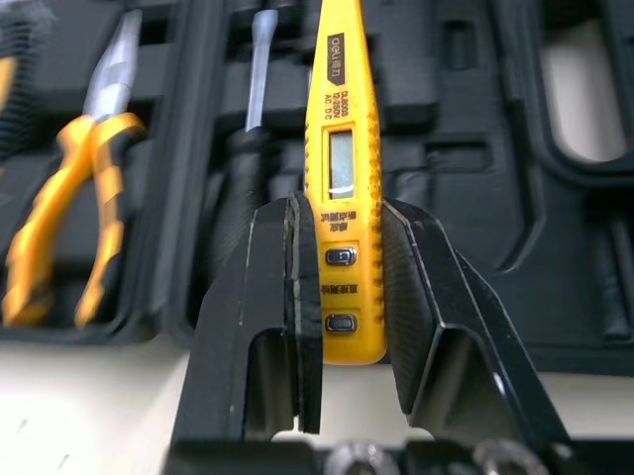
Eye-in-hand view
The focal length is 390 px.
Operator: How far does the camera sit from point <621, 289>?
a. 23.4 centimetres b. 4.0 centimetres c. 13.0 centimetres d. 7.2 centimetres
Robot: c.
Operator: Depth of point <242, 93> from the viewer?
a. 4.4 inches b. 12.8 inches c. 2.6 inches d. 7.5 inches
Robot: d.
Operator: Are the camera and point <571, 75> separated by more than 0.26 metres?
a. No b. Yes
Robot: a.
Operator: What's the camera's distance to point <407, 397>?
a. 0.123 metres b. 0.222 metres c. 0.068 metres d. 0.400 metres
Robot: c.
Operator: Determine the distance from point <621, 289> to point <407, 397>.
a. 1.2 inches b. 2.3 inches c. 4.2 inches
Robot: c.
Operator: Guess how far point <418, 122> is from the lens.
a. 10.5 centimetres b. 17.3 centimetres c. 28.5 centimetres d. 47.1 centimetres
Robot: b.
